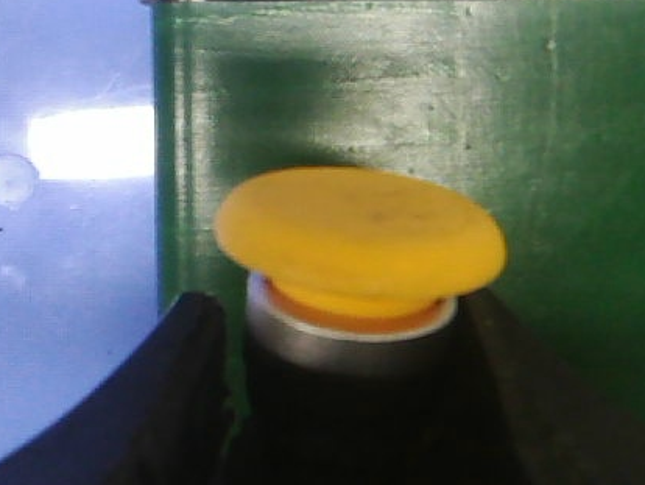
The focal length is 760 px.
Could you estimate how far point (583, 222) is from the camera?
0.174 meters

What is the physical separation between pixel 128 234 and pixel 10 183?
3.8cm

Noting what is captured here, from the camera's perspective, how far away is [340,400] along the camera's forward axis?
10.8cm

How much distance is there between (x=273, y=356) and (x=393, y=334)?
17 millimetres

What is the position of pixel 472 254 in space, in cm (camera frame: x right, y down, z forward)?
(2.2, 0.2, 11.1)

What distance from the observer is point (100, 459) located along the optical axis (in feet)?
0.247

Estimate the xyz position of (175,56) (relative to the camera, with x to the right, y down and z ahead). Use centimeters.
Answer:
(-3.2, -4.0, 16.3)

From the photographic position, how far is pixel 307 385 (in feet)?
0.354

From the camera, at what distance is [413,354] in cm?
10.7

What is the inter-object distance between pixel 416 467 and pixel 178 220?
0.081m

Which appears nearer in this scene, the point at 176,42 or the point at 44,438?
the point at 44,438

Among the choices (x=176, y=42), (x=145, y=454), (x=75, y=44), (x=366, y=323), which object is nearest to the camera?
(x=145, y=454)

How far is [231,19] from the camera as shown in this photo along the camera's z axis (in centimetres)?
16.2

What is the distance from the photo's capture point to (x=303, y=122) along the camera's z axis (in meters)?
0.166

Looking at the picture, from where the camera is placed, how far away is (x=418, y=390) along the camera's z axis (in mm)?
109

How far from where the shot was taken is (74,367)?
237mm

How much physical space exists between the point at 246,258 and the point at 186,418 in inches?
0.99

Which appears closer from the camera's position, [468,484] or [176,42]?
[468,484]

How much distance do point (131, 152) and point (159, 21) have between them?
72 millimetres

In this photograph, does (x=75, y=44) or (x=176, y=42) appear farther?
(x=75, y=44)

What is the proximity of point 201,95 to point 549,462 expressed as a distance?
110 millimetres

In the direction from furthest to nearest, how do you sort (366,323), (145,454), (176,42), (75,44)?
(75,44) > (176,42) > (366,323) > (145,454)

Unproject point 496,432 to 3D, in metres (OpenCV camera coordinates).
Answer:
(0.022, 0.023, 0.098)
